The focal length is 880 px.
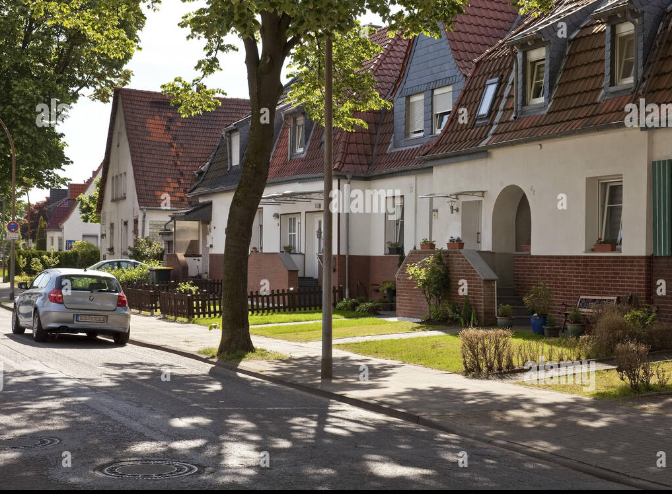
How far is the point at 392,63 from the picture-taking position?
31.6 metres

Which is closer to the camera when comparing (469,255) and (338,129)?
(469,255)

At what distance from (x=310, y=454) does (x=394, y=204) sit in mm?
20598

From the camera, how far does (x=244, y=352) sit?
1685 centimetres

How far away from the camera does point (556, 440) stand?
29.7 ft

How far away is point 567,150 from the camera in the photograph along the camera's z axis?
19544mm

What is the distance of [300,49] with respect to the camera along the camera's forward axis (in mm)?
21138

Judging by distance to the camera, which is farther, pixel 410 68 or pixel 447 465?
pixel 410 68

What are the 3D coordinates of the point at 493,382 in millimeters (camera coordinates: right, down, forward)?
(2367, 2043, 13261)

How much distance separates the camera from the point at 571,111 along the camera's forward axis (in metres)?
19.2

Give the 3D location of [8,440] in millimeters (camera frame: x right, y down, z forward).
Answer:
(-3136, 1849, 8598)

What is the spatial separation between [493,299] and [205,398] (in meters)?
10.3

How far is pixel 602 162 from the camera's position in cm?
1853

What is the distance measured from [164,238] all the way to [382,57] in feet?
63.6

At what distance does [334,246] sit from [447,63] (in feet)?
23.9

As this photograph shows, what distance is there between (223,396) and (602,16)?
12.0m

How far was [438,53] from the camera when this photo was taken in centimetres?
2704

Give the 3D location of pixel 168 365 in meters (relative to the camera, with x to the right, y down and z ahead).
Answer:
(-3.00, 2.12, 15.93)

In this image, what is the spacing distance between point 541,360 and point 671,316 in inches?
155

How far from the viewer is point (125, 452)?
8.06 m
